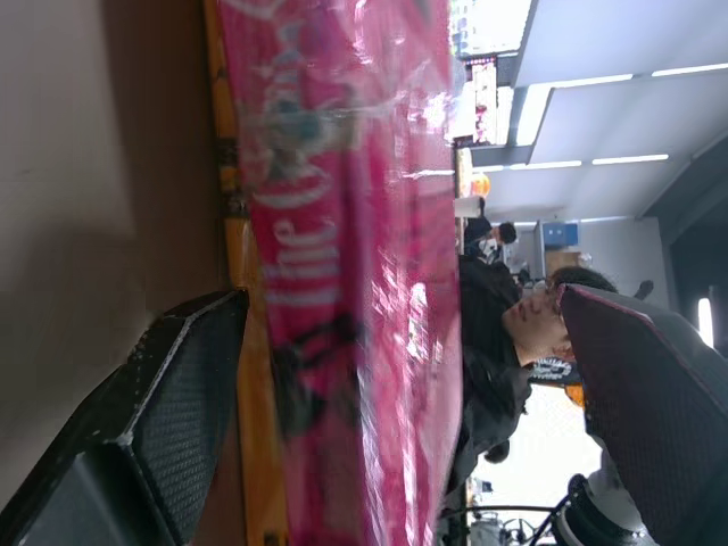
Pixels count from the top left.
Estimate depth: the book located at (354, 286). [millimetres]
I'd estimate 85mm.
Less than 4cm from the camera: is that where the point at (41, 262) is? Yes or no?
No.
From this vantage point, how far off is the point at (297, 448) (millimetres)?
I'd estimate 90mm.
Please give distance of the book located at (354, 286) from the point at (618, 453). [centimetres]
5.7cm or so.
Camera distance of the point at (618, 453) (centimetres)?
The camera is 8.1cm from the point at (618, 453).
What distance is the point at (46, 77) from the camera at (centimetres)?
About 8.1cm from the camera.
